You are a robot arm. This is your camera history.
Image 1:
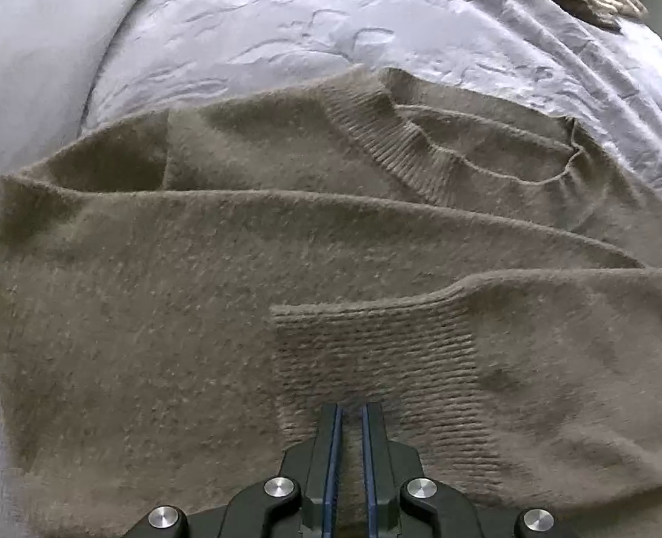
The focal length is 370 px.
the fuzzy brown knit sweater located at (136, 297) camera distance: 131 millimetres.
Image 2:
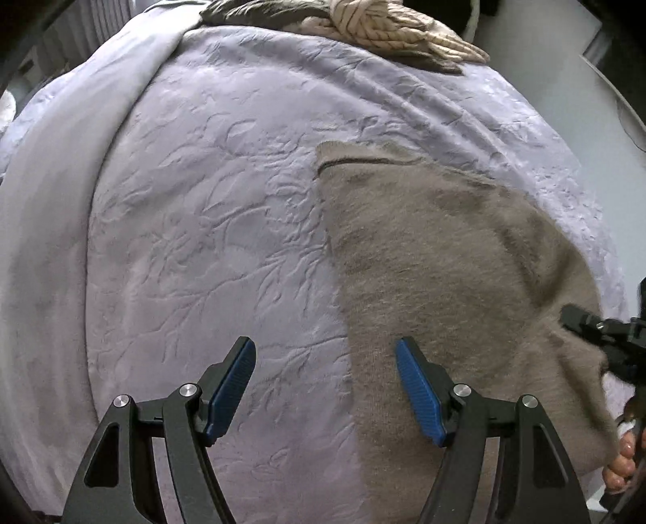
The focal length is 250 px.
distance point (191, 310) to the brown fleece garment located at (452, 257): 188 millimetres.
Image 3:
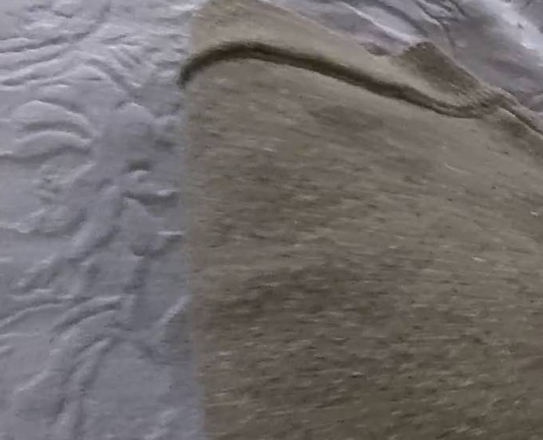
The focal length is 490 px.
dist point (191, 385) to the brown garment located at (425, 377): 59 millimetres.
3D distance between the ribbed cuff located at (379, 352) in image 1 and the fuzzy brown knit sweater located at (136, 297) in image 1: 95 millimetres.
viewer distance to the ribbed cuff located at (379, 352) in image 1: 131 millimetres.
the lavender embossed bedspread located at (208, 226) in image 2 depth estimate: 170 millimetres.
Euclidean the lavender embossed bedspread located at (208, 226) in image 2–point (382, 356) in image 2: 152 millimetres.
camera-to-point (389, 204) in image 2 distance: 179 millimetres.
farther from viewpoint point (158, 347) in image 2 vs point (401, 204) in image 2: Point (401, 204) in image 2.
